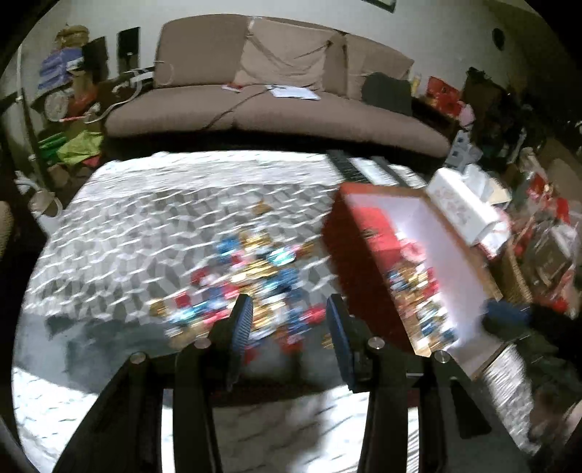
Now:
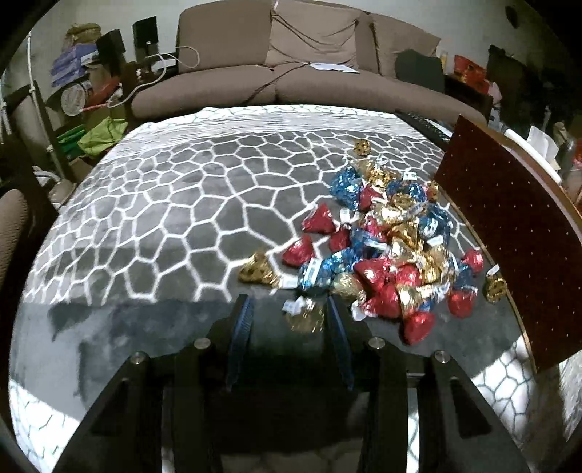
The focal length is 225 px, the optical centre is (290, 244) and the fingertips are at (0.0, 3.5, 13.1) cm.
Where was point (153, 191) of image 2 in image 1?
[109, 241]
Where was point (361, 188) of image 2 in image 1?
[237, 251]
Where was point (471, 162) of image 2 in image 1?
[340, 227]
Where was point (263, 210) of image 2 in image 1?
[168, 267]
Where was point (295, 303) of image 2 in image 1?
[171, 331]
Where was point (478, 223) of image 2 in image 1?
[343, 276]
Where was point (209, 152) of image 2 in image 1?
[147, 209]
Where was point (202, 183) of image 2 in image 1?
[138, 240]
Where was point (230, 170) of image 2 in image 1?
[156, 230]
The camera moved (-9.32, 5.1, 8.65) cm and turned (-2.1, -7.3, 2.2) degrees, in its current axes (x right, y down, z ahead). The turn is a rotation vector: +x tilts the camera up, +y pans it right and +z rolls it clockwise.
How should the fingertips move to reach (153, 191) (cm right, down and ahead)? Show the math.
Match in image 1: (109, 241)
Lens distortion: too large to triangulate
Depth: about 19.8 cm
Right of the camera: about -14.2 cm
Down from the camera: about -5.5 cm
Offset = (right, down, depth) - fingertips = (-14.2, -5.5, 19.8) - (0.0, 3.5, 13.1) = (-14.2, -9.0, 6.7) cm
Between the fingers? no
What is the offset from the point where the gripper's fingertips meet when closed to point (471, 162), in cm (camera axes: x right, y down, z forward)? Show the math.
Match in image 1: (340, 227)
Lens distortion: too large to triangulate
Depth: about 15.9 cm
Right of the camera: about 18.1 cm
Down from the camera: about -8.1 cm
Offset = (right, down, depth) - fingertips = (18.1, -8.1, 15.9) - (0.0, 3.5, 13.1) = (18.1, -11.6, 2.8) cm
Between the fingers? no
